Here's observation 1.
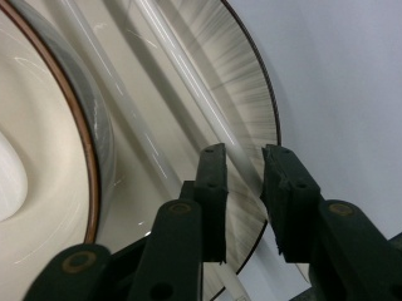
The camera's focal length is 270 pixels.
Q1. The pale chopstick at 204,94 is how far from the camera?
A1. The depth is 9.2 centimeters.

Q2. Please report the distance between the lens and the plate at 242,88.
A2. 9.5 centimeters or so.

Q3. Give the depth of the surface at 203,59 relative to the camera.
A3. Its depth is about 9.5 centimeters.

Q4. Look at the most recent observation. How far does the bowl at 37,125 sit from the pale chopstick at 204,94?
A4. Close to 7.1 centimeters.

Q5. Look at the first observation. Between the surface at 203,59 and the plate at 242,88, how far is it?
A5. Just about 1.7 centimeters.

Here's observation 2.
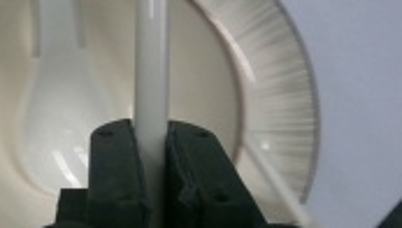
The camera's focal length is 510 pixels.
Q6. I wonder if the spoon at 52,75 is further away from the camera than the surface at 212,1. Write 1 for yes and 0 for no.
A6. 0

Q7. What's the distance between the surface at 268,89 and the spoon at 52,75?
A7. Looks like 11.7 centimeters.

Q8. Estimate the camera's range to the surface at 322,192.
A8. Around 30.0 centimeters.

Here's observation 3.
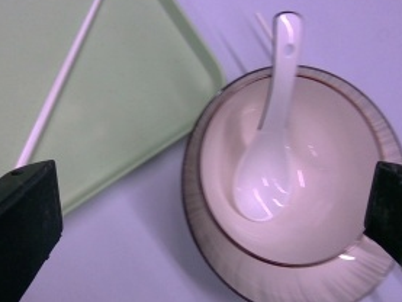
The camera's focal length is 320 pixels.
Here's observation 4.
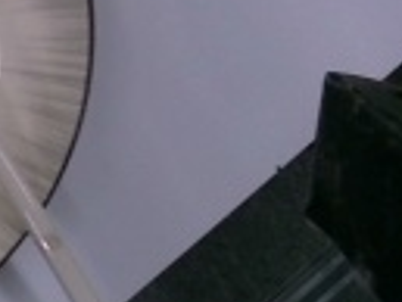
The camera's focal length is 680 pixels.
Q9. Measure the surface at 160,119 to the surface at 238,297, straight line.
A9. roughly 93.5 centimeters

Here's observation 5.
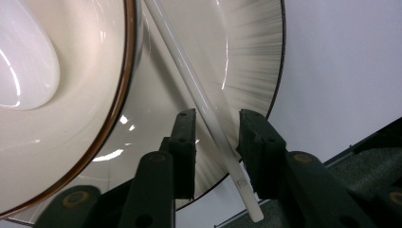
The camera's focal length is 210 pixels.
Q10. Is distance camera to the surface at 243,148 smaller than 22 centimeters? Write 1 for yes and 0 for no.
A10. 1

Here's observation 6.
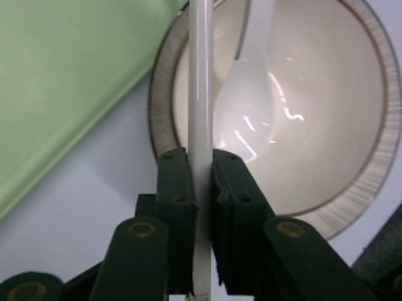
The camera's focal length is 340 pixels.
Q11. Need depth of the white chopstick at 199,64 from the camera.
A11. Estimated at 9.2 centimeters.

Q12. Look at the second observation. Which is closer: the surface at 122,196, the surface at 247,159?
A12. The nearer one is the surface at 122,196.

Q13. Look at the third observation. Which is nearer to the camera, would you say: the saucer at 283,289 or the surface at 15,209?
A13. The surface at 15,209 is nearer.

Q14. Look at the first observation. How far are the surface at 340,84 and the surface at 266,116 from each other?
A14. Best guess: 7.4 centimeters.

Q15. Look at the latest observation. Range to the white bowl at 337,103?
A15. 20.5 centimeters or so.

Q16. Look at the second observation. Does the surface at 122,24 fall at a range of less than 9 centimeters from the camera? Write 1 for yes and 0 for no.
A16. 0

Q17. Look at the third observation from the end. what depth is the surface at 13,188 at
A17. Looks like 18.9 centimeters.

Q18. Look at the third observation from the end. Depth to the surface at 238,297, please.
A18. That's 114.3 centimeters.

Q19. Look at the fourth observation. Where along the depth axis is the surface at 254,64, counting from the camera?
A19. 25.7 centimeters from the camera.

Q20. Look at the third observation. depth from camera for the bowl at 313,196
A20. Looks like 23.6 centimeters.

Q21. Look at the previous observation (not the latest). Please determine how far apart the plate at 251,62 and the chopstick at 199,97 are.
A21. Close to 3.8 centimeters.

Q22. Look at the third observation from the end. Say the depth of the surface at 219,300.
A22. About 112.8 centimeters from the camera.

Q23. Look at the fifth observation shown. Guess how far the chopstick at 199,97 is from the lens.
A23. The chopstick at 199,97 sits about 9.3 centimeters away.

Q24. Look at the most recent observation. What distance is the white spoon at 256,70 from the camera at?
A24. 18.6 centimeters or so.

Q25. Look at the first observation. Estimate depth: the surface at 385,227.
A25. Roughly 16.6 centimeters.

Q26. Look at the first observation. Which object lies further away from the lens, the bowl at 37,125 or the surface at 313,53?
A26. The surface at 313,53 lies farther out.

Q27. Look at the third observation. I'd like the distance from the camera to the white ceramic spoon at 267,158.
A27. 21.9 centimeters, roughly.

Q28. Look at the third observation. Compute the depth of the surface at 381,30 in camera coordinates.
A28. The surface at 381,30 sits about 31.2 centimeters away.

